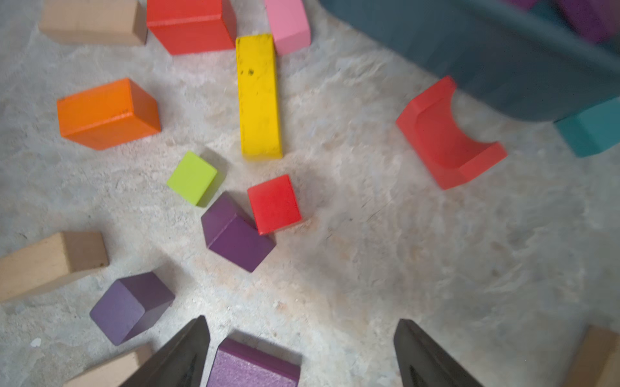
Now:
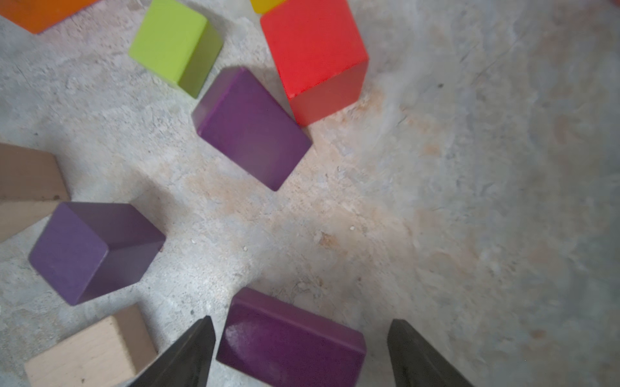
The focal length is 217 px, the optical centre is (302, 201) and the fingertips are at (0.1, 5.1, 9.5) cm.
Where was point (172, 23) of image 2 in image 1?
[196, 170]
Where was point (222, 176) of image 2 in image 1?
[217, 259]
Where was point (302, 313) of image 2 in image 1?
[261, 355]
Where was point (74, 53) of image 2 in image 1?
[125, 166]
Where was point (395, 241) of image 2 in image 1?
[321, 310]
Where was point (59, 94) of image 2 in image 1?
[110, 191]
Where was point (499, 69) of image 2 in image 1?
[382, 214]
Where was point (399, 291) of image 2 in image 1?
[322, 342]
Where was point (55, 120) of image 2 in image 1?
[104, 208]
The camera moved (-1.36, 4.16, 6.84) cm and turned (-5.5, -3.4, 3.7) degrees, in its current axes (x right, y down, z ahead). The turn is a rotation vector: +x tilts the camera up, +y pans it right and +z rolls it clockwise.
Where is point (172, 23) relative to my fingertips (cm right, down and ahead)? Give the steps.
Same point in image 1: (196, 170)
Lens distortion: small
Without the rotation = (196, 170) rotated by (5.5, 3.4, -3.7) degrees = (207, 156)
Parallax in y = 156 - 23 = 133 px
Pixels from centre = 156 - 201 = -45 px
Depth = (focal length * move down - pixels from centre * move ahead) / parallax = (217 * 4.16 - (-45) * 6.84) / 133 = (902.72 - (-307.8)) / 133 = 1210.52 / 133 = 9.1 cm
Right of the camera: about -5.4 cm
Down from the camera: about -7.0 cm
Offset = (right, down, depth) - fingertips = (-5.4, -7.0, 9.1) - (0.1, 5.1, 9.5) = (-5.5, -12.1, -0.4) cm
Is that point where the fingertips would close? no
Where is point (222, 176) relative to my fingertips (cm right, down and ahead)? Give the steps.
Same point in image 1: (217, 259)
Lens distortion: small, but non-square pixels can throw off triangulation
Depth by eye: about 11.0 cm
Right of the camera = (x - centre x) * depth / focal length = (222 - 302) * 11.0 / 217 = -4.1 cm
Down from the camera = (y - centre y) * depth / focal length = (176 - 201) * 11.0 / 217 = -1.3 cm
Offset = (right, down, depth) - fingertips = (-4.1, -1.3, 11.0) - (0.1, 5.1, 9.5) = (-4.2, -6.4, 1.5) cm
Is that point where the fingertips would close? no
